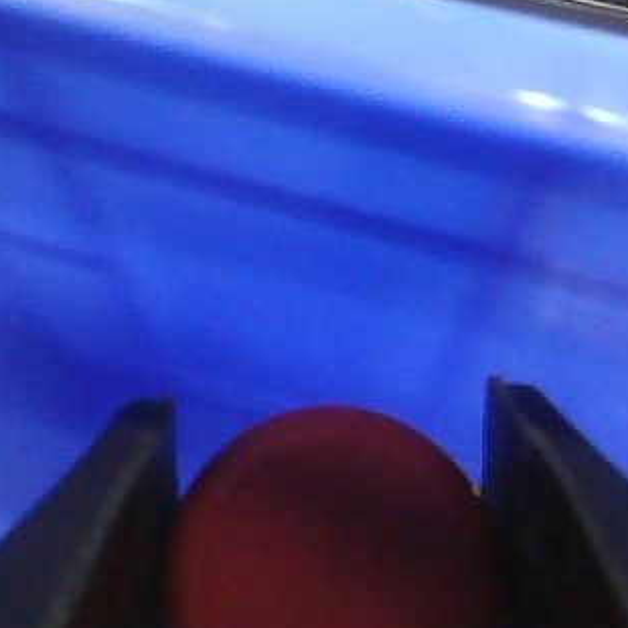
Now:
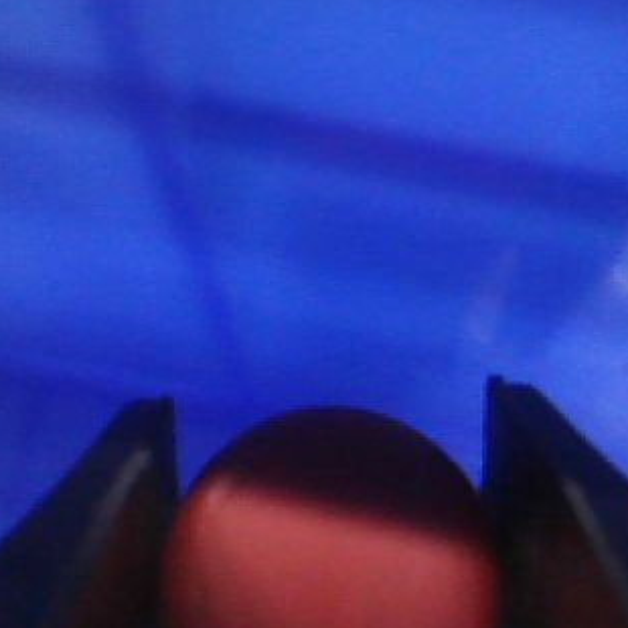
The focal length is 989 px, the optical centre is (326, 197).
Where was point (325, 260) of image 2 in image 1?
[584, 369]
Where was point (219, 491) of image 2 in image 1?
moved
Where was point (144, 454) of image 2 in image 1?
on the gripper
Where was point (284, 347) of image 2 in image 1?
hidden
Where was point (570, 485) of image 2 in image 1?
on the gripper
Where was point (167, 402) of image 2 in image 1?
on the gripper
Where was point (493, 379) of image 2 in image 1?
on the gripper
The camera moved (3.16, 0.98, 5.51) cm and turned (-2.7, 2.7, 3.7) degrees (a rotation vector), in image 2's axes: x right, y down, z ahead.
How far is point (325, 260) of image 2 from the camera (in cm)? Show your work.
In image 1: (584, 369)
Lens distortion: small
Without the rotation = (584, 369) rotated by (2.7, -2.7, -3.7) degrees = (542, 305)
Disparity in x = 542 - 325 = 217 px
Pixels from centre = 542 - 326 = 216 px
Depth = (focal length * move right - pixels from centre * move ahead) / disparity = (989 * 3.16 - 216 * 5.51) / 217 = (3125.24 - 1190.16) / 217 = 1935.08 / 217 = 8.9 cm
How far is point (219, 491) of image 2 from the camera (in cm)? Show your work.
In image 1: it moved, so can't triangulate
Depth by eye ≈ 10.2 cm
